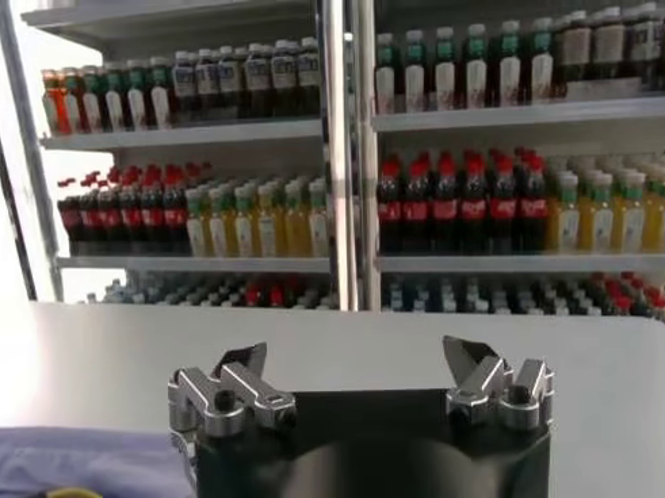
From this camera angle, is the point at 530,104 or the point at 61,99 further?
the point at 61,99

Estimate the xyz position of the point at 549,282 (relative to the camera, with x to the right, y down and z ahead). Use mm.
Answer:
(637, 97, 1294)

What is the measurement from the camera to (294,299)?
4.375 feet

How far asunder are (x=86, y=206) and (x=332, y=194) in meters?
0.796

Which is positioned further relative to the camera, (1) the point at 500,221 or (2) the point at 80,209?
(2) the point at 80,209

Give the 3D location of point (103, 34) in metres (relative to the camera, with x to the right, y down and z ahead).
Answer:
(-0.735, -0.689, 1.464)

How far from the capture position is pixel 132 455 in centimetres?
39.2

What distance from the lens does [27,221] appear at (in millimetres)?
2183

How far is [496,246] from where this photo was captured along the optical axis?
1.119 m

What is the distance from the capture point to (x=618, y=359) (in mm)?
485

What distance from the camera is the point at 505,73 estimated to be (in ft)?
3.456

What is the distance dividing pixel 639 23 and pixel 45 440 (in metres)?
1.298

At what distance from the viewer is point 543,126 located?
4.323 feet

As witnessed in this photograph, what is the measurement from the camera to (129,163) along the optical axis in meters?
1.662

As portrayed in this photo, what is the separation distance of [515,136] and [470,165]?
34.0cm

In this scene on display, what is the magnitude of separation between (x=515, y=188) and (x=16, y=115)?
85.24 inches

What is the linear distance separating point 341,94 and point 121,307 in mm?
635

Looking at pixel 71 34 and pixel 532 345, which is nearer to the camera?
pixel 532 345

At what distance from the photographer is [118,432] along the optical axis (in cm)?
42.5

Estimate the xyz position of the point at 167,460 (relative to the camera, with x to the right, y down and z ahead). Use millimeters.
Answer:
(-141, 181, 383)

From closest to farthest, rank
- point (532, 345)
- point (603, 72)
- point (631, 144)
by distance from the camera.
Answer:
point (532, 345), point (603, 72), point (631, 144)

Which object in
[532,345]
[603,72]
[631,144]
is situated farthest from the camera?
[631,144]

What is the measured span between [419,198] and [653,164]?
0.602 m
